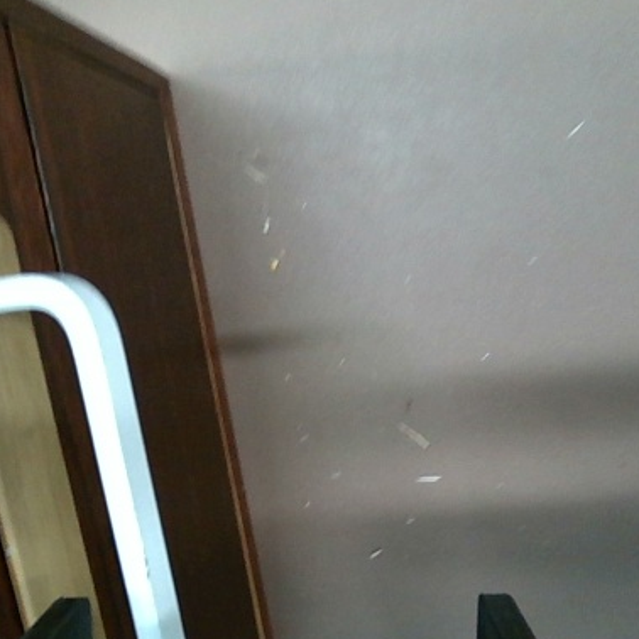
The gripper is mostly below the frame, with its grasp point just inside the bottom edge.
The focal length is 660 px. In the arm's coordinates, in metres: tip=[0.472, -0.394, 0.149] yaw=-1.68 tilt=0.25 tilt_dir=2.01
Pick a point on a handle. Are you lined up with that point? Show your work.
Handle: pixel (131, 519)
Where the gripper would land: (375, 433)
Error right in the image ≈ -0.043 m
Error up in the image ≈ 0.021 m (measured parallel to the ground, though from here the point appears below the landing spot)
Image right, in the arm's axes = (cos(yaw), sin(yaw)) = (cos(-1.68), sin(-1.68)) = (-0.109, -0.994)
Image up, in the arm's axes = (-sin(yaw), cos(yaw)) = (0.994, -0.109)
Move = error right × image right + error up × image up = -0.043 × (-0.109, -0.994) + 0.021 × (0.994, -0.109) = (0.026, 0.040) m
Target = tip + move = (0.472, -0.394) + (0.026, 0.040) = (0.498, -0.354) m
Length of the move = √(0.026² + 0.040²) = 0.048 m
Lined up (within 0.02 m)? 0.048 ≥ 0.02, so no
